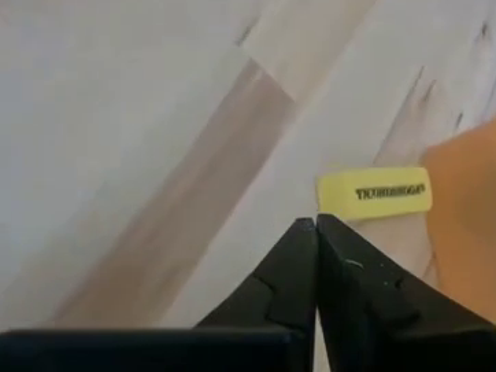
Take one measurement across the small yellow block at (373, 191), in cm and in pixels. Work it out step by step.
True size ≈ 2.3 cm
Edges: (373, 167), (374, 216)
Size in pixels = √((374 - 373)² + (216 - 167)²) = 49 px
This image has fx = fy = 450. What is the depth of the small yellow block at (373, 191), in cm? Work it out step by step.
Distance from the camera = focal length × true size / size in pixels = 450 × 2.3 / 49 = 21.1 cm
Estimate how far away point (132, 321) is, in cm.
14.3
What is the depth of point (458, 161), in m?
0.207
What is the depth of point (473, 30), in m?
0.282
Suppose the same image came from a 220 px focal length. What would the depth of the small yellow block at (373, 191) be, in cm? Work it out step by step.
Distance from the camera = focal length × true size / size in pixels = 220 × 2.3 / 49 = 10.3 cm
